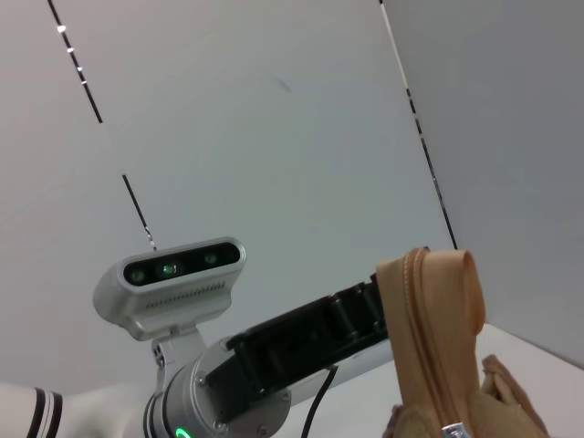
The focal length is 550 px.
Operator: I want to know how far point [103, 99] is from the camera. Report lengths in centimeters.
Robot: 70.7 centimetres
Operator: I want to know how far point [121, 234] is from the camera. Report lengths in centimeters.
Robot: 72.6 centimetres
Operator: I want to know how far point [22, 310] is from the camera. Report lengths in centimeters.
Robot: 70.2 centimetres
Operator: I want to know how far point [70, 262] is from the camera. Report lengths in centimeters.
Robot: 71.3 centimetres
Operator: I want to know how far point [200, 120] is from the camera. Report lengths in centimeters.
Robot: 74.2 centimetres
Operator: I want to know how far point [326, 97] is from the camera. Report lengths in centimeters.
Robot: 79.0 centimetres
Operator: Along the viewing direction, how far away is point [469, 210]? Report lengths in centimeters.
Robot: 79.3 centimetres
Operator: What is the Euclidean distance between point [22, 310] and point [121, 234]? Report lengths in centimeters.
Robot: 15.2 centimetres
